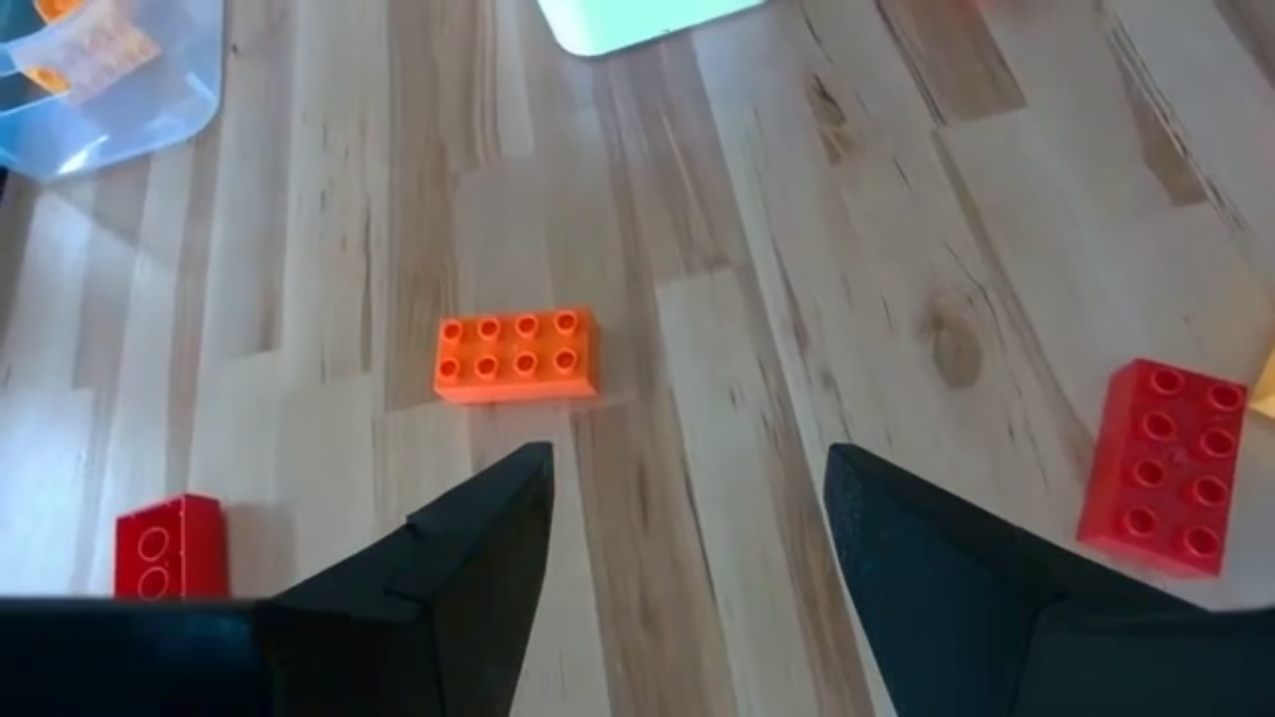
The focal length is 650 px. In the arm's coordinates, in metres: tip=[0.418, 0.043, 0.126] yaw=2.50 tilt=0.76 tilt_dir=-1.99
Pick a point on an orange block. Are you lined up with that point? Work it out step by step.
Orange block: at (514, 355)
Going straight down, the gripper lands at: (749, 559)
Gap right in the picture ≈ -0.087 m
Gap up in the picture ≈ 0.078 m
Picture right, in the arm's axes = (cos(yaw), sin(yaw)) = (cos(2.50), sin(2.50)) = (-0.801, 0.598)
Picture up, in the arm's axes = (-sin(yaw), cos(yaw)) = (-0.598, -0.801)
Move = gap right × picture right + gap up × picture up = -0.087 × (-0.801, 0.598) + 0.078 × (-0.598, -0.801) = (0.023, -0.115) m
New position = tip + move = (0.418, 0.043) + (0.023, -0.115) = (0.441, -0.072) m
Length of the move = √(0.023² + (-0.115)²) = 0.117 m
Lined up (within 0.02 m)? 0.117 ≥ 0.02, so no
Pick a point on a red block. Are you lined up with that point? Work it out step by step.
Red block: at (170, 542)
Going straight down, the gripper lands at: (749, 559)
Gap right in the picture ≈ -0.226 m
Gap up in the picture ≈ 0.007 m
Picture right, in the arm's axes = (cos(yaw), sin(yaw)) = (cos(2.50), sin(2.50)) = (-0.801, 0.598)
Picture up, in the arm's axes = (-sin(yaw), cos(yaw)) = (-0.598, -0.801)
Move = gap right × picture right + gap up × picture up = -0.226 × (-0.801, 0.598) + 0.007 × (-0.598, -0.801) = (0.177, -0.141) m
New position = tip + move = (0.418, 0.043) + (0.177, -0.141) = (0.595, -0.098) m
Length of the move = √(0.177² + (-0.141)²) = 0.226 m
Lined up (within 0.02 m)? 0.226 ≥ 0.02, so no
